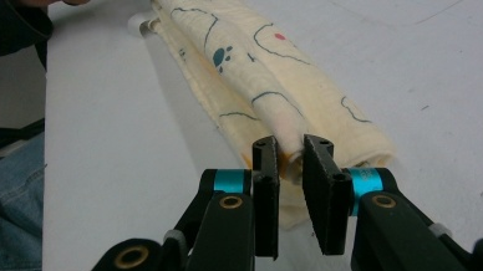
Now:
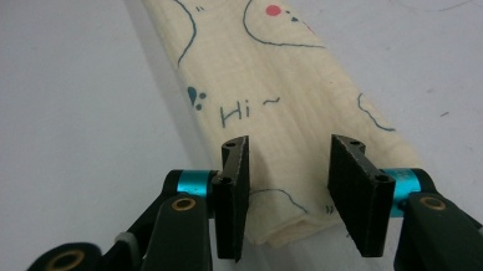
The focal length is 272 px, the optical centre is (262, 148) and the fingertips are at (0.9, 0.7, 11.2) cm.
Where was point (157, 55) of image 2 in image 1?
[179, 97]
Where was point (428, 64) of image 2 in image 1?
[408, 68]
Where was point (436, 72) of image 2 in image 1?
[415, 74]
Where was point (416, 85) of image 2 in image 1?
[398, 87]
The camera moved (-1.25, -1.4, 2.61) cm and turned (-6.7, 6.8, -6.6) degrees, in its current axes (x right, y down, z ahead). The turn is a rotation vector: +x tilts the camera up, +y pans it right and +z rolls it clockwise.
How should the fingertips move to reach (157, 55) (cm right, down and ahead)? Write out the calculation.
Same point in image 1: (179, 97)
Lens distortion: small
With the camera's turn undone = (179, 97) rotated by (6.7, -6.8, 6.6) degrees = (148, 48)
Shift in x = 148 - 157 = -9 px, too small to triangulate
Depth ≈ 16.2 cm
Right of the camera = (x - centre x) · depth / focal length = (157 - 262) · 16.2 / 272 = -6.3 cm
Down from the camera = (y - centre y) · depth / focal length = (55 - 148) · 16.2 / 272 = -5.5 cm
Offset = (right, down, depth) - fingertips = (-6.3, -5.5, 16.2) - (0.9, 0.7, 11.2) = (-7.2, -6.2, 5.0) cm
Would the fingertips close on that exact spot? no
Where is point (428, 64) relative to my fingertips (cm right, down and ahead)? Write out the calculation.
Same point in image 1: (408, 68)
Lens distortion: small
With the camera's turn undone = (408, 68) rotated by (6.7, -6.8, 6.6) degrees = (383, 53)
Shift in x = 383 - 428 = -45 px
Pixels from centre = 383 - 262 = 121 px
Depth = (focal length · move right - pixels from centre · move ahead) / shift = (272 · (-1.25) - 121 · 2.61) / (-45) = (-340 - 315.81) / (-45) = -655.81 / (-45) = 14.6 cm
Right of the camera ≈ 9.1 cm
Down from the camera ≈ -4.6 cm
Offset = (right, down, depth) - fingertips = (9.1, -4.6, 14.6) - (0.9, 0.7, 11.2) = (8.2, -5.3, 3.4) cm
Would the fingertips close on that exact spot? no
